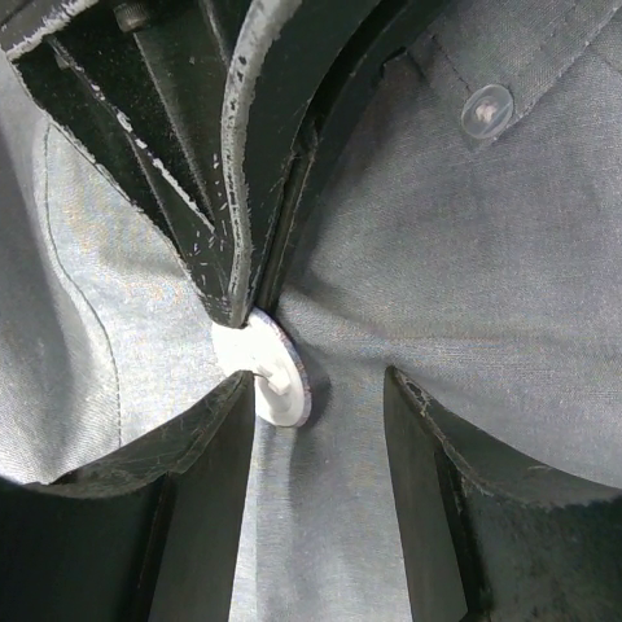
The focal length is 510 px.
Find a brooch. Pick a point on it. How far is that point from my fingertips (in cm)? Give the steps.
Where the fingertips would meet: pixel (317, 380), depth ≈ 14.9 cm
Brooch: pixel (270, 373), depth ≈ 14.9 cm
Ahead = object depth − fingertip depth = 14.9 − 14.9 = 0.0 cm
Right of the fingertips ≈ -1.4 cm
Down from the fingertips ≈ -0.2 cm
Distance = √(ahead² + right² + down²) = √(0.0² + (-1.4)² + (-0.2)²) = 1.4 cm
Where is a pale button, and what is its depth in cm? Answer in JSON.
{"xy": [487, 112], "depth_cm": 11.5}
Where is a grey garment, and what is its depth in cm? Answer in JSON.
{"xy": [520, 298], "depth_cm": 13.4}
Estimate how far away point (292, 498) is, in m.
0.169
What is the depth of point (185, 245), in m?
0.129
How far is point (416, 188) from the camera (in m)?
0.138
